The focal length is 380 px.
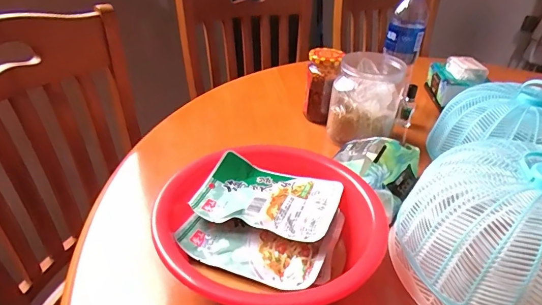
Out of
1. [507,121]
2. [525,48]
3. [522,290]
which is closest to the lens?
[522,290]

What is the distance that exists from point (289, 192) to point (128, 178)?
0.33 meters

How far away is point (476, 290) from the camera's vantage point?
1.116 ft

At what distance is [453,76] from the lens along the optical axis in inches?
30.91

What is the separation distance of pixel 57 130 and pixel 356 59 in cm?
58.3

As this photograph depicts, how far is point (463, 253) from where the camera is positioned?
1.150ft

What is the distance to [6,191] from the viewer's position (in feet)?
2.16

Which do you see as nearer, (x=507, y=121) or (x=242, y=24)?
(x=507, y=121)

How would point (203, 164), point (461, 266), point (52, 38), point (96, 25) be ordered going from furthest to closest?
point (96, 25)
point (52, 38)
point (203, 164)
point (461, 266)

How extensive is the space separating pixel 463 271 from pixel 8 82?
0.71 meters

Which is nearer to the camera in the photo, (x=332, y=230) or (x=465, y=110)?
(x=332, y=230)

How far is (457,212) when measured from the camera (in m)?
0.37

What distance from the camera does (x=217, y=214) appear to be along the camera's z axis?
1.332 feet

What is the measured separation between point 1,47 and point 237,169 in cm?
45.7

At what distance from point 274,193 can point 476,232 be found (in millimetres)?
202

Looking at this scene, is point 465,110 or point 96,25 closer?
point 465,110

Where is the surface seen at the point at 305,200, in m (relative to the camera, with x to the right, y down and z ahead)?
(0.038, 0.053, 0.426)

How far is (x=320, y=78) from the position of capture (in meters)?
0.68

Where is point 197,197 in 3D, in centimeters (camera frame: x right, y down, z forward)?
(-8.2, 5.1, 42.6)

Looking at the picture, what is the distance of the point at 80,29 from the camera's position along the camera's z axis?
0.71 metres

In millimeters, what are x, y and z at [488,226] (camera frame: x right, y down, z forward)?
(195, 66, 345)

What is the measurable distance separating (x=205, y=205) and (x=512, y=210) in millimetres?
300

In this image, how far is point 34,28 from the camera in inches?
25.81
